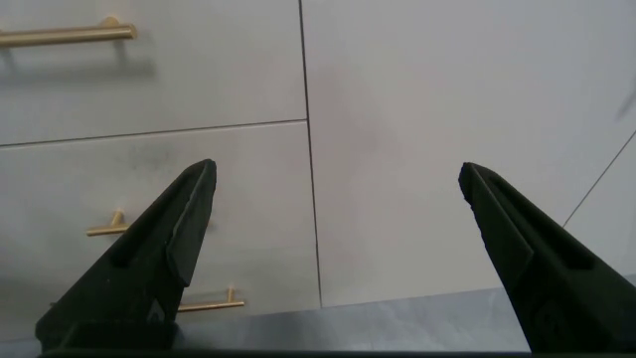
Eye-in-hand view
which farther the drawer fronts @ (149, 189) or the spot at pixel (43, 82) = The drawer fronts @ (149, 189).
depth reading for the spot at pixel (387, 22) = 300 millimeters.
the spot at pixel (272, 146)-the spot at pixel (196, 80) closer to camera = The spot at pixel (196, 80).
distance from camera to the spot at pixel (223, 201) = 439 millimeters.
